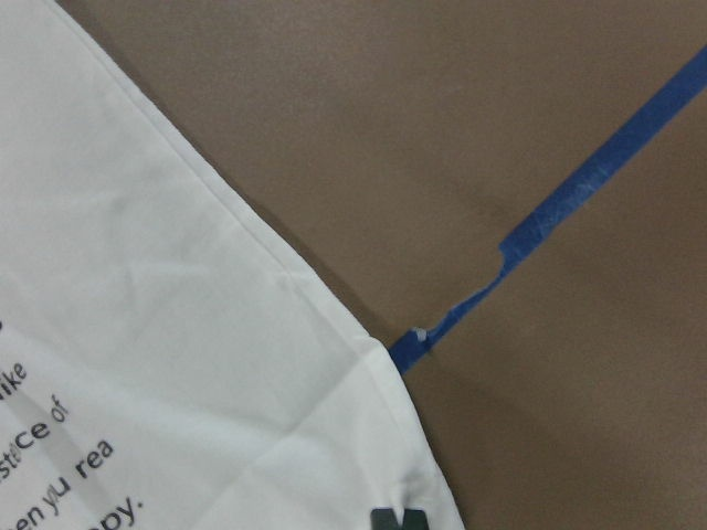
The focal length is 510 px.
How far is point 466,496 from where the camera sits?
17.5 cm

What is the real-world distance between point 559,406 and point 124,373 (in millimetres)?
160

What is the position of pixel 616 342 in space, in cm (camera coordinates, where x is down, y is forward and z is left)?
(2.7, 17.3, -8.9)

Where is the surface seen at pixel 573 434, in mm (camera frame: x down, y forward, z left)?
(58, 172, -74)

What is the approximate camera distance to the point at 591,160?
179 mm

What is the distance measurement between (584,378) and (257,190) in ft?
0.444

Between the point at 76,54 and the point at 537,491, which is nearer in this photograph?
the point at 537,491

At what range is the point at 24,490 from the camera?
0.196m

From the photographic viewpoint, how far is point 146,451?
19.2 centimetres

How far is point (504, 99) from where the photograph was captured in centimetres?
18.6

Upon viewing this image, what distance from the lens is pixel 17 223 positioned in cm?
20.9

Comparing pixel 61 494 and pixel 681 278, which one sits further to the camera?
pixel 61 494

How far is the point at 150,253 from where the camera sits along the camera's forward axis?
0.199 m

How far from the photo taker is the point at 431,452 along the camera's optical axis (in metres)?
0.178

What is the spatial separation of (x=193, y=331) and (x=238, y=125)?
82mm

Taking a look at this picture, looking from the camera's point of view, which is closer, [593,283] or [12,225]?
[593,283]

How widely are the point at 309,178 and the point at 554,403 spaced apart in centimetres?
11.8

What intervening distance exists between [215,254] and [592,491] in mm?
156

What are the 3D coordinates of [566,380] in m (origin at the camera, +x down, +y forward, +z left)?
(0.040, 0.174, -0.072)

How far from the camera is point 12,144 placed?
21.3 centimetres

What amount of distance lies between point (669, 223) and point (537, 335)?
0.059 metres
